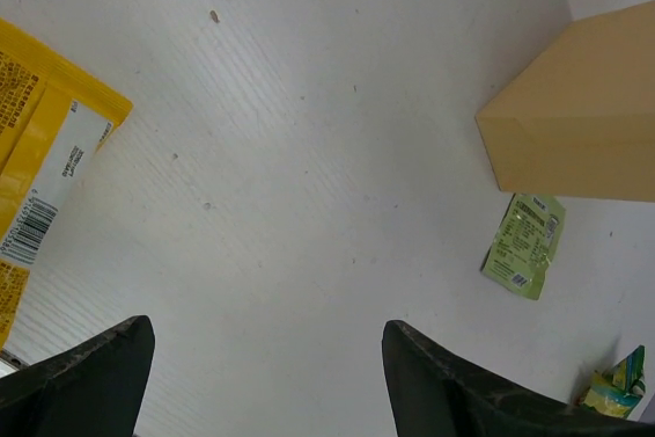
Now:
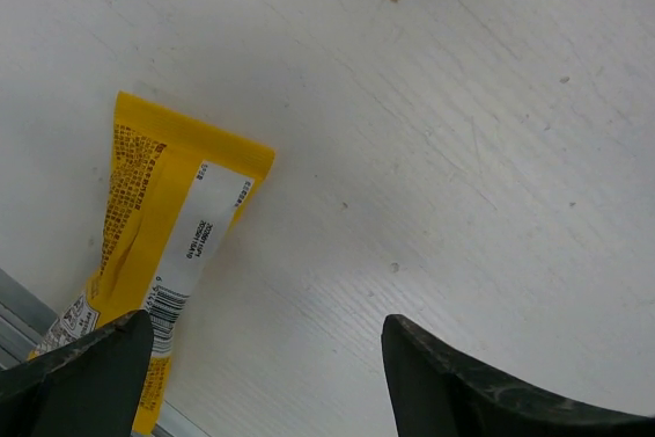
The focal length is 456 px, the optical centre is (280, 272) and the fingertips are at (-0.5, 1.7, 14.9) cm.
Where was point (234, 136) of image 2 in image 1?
[101, 84]
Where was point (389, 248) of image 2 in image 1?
[204, 192]
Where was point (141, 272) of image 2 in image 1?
[18, 184]
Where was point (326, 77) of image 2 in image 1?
[169, 59]
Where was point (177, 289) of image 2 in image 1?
[51, 201]
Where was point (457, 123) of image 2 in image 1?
[249, 110]
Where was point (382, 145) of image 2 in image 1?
[203, 116]
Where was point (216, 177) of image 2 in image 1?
[86, 114]
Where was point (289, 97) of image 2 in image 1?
[140, 67]
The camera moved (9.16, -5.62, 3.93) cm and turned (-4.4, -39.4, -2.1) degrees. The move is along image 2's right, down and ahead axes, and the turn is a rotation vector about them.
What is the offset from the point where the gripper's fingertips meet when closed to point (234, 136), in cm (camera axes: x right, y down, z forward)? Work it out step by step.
Same point in image 1: (101, 84)
Lens distortion: small
Corrected for the turn = (101, 84) rotated by (4.4, 39.4, 2.1) degrees = (436, 44)
Shift in x = 436 - 234 = 202 px
Pixels from centre = 436 - 280 = 156 px
Depth = (focal length * move right - pixels from centre * move ahead) / shift = (456 * 9.16 - 156 * 3.93) / 202 = (4176.96 - 613.08) / 202 = 3563.88 / 202 = 17.6 cm
Right of the camera = (x - centre x) * depth / focal length = (234 - 280) * 17.6 / 456 = -1.8 cm
Down from the camera = (y - centre y) * depth / focal length = (136 - 272) * 17.6 / 456 = -5.2 cm
Offset = (right, down, depth) - fingertips = (-1.8, -5.2, 17.6) - (-0.5, 1.7, 14.9) = (-1.3, -6.9, 2.7) cm
Between the fingers? no
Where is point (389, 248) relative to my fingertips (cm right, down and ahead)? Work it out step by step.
Same point in image 1: (204, 192)
Lens distortion: small
Corrected for the turn = (204, 192) rotated by (4.4, 39.4, 2.1) degrees = (549, 143)
Shift in x = 549 - 389 = 160 px
Pixels from centre = 549 - 280 = 269 px
Depth = (focal length * move right - pixels from centre * move ahead) / shift = (456 * 9.16 - 269 * 3.93) / 160 = (4176.96 - 1057.17) / 160 = 3119.79 / 160 = 19.5 cm
Right of the camera = (x - centre x) * depth / focal length = (389 - 280) * 19.5 / 456 = 4.7 cm
Down from the camera = (y - centre y) * depth / focal length = (248 - 272) * 19.5 / 456 = -1.0 cm
Offset = (right, down, depth) - fingertips = (4.7, -1.0, 19.5) - (-0.5, 1.7, 14.9) = (5.2, -2.7, 4.6) cm
Between the fingers? no
